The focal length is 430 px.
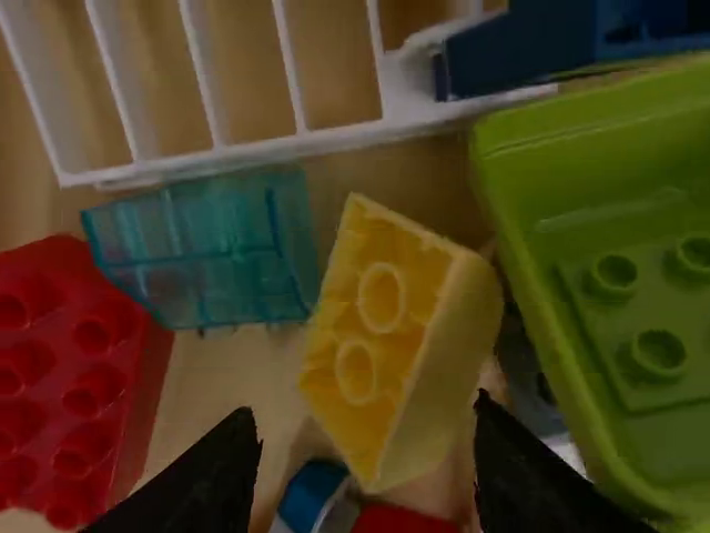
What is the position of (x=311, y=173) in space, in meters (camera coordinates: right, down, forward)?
(-0.012, -0.022, 0.100)

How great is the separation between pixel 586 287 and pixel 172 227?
78 millimetres

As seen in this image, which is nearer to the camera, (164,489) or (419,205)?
(164,489)

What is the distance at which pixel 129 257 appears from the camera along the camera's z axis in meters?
0.088

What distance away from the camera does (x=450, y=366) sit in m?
0.084

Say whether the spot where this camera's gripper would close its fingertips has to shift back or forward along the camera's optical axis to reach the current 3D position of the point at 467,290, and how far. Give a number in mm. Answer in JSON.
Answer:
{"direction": "back", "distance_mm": 19}

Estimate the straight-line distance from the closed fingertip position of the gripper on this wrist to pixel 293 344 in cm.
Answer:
3.2

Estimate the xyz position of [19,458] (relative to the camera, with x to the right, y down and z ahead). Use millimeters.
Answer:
(-82, 44, 102)

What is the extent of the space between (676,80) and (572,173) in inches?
0.86

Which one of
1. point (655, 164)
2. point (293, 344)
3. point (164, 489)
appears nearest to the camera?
point (164, 489)

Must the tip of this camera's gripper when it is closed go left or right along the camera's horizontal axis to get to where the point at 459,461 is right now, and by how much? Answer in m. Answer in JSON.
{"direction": "right", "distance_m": 0.026}

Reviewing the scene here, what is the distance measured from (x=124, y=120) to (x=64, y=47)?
0.023 m

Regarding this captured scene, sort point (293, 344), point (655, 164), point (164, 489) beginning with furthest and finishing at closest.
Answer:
1. point (293, 344)
2. point (655, 164)
3. point (164, 489)

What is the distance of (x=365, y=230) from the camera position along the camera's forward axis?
8.4cm

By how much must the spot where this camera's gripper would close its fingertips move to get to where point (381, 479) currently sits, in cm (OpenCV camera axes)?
(0.3, 0.8, -0.8)

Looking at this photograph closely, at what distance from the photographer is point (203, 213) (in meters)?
0.084

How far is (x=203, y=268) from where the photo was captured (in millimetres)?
88

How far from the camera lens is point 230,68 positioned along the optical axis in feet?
0.298

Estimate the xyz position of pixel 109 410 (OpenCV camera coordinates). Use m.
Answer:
(-0.059, 0.032, 0.100)

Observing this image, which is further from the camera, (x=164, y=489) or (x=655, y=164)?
(x=655, y=164)

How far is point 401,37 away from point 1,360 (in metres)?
0.108

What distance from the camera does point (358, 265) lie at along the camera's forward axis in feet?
0.282

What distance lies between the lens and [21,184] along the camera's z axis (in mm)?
101

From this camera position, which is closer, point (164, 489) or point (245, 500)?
point (164, 489)

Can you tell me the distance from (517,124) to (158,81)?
0.077 m

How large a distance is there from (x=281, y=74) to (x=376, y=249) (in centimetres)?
4.4

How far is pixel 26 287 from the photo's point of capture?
0.284ft
